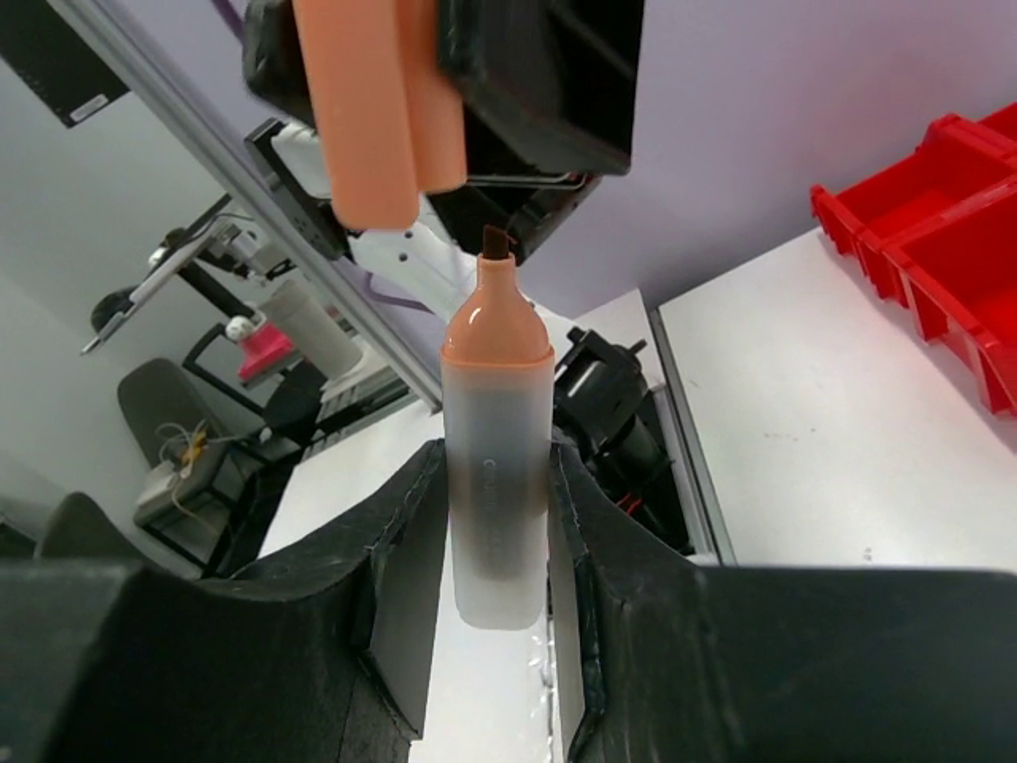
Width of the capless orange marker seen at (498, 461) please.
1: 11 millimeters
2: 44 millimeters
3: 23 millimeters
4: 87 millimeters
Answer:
3
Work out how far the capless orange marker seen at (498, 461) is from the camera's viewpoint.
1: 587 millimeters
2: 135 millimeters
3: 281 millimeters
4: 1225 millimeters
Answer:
2
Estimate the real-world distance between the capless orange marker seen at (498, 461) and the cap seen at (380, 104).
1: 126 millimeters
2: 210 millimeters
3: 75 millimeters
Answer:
3
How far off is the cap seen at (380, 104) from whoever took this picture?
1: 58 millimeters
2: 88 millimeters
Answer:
2
